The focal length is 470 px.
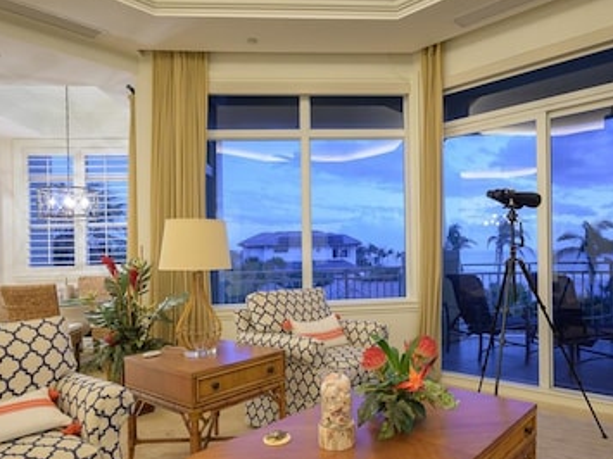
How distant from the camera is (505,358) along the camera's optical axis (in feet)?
12.7

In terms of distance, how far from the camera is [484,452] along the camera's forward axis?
1.56 meters

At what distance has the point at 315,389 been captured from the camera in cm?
287

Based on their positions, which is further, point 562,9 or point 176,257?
point 562,9

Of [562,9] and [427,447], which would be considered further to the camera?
[562,9]

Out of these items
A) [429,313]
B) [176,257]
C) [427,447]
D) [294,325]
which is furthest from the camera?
[429,313]

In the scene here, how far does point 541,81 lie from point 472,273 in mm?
1633

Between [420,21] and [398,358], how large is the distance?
2797 millimetres

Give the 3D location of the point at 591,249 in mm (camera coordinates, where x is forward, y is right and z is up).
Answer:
(3309, 2113, -149)

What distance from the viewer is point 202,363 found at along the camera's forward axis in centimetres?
248

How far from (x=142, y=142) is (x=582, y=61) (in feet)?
11.8

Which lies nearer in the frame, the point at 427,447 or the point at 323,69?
the point at 427,447

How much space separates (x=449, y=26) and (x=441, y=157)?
3.34 ft

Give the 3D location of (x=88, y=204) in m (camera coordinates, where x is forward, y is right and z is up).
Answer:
(5.75, -2.51, 0.28)

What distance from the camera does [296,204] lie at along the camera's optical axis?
4458 mm

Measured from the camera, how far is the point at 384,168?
442 centimetres

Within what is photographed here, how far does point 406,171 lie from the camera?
4.35 metres

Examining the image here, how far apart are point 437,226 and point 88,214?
4683mm

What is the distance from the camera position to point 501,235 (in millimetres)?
3795

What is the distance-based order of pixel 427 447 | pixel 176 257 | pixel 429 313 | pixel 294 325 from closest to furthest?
pixel 427 447, pixel 176 257, pixel 294 325, pixel 429 313

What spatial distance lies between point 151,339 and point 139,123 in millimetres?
2074

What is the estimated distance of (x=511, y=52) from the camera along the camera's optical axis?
3611 millimetres

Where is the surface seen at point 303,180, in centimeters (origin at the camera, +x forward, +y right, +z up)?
(443, -1, 45)
